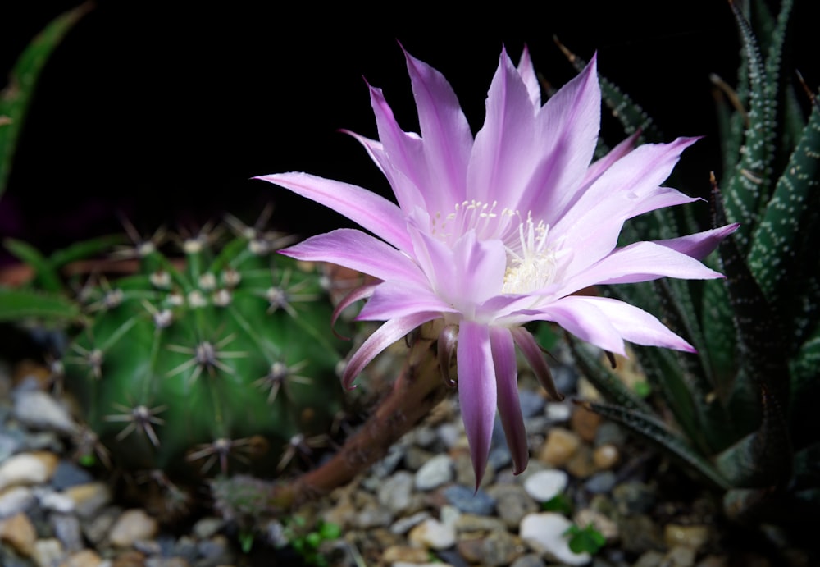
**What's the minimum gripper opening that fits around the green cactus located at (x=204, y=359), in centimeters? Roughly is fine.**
8 centimeters

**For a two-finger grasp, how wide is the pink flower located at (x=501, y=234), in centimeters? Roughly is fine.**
10 centimeters

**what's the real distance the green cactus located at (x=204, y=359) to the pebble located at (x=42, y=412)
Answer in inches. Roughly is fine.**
4 inches

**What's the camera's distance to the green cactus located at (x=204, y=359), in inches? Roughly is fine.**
13 inches

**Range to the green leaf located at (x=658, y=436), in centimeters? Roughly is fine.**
32 centimeters

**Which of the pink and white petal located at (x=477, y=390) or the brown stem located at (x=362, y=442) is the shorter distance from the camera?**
the pink and white petal

